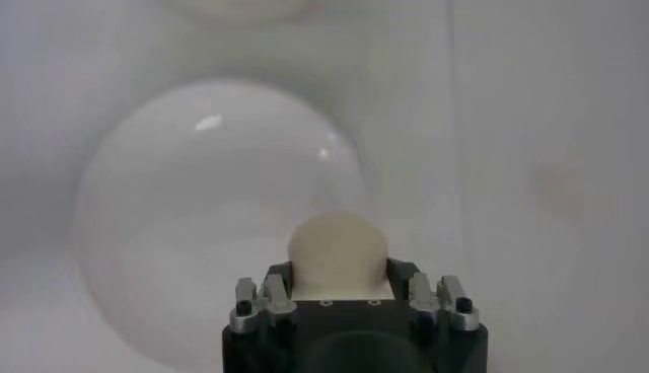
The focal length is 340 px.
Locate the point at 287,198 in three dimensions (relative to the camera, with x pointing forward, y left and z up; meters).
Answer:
(0.398, 0.048, -0.009)

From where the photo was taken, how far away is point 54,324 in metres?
0.31

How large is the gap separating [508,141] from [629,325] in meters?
0.29

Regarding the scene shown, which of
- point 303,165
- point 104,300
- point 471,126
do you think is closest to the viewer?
point 104,300

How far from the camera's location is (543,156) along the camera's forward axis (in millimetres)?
541

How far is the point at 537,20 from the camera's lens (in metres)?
0.54

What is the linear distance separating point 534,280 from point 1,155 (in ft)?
2.15

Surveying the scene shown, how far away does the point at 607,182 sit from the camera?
0.59 m

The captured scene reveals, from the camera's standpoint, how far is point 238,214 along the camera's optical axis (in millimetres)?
377

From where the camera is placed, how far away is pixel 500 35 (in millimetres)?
517

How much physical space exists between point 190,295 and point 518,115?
0.53 meters

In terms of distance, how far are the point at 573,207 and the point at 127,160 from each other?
645 mm

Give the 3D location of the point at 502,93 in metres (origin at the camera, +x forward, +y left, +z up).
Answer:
(0.515, -0.268, 0.149)

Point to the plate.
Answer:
(194, 203)

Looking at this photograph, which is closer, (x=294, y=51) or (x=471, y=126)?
(x=294, y=51)

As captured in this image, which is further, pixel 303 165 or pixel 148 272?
pixel 303 165

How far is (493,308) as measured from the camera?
476mm

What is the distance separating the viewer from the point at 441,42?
1.590ft
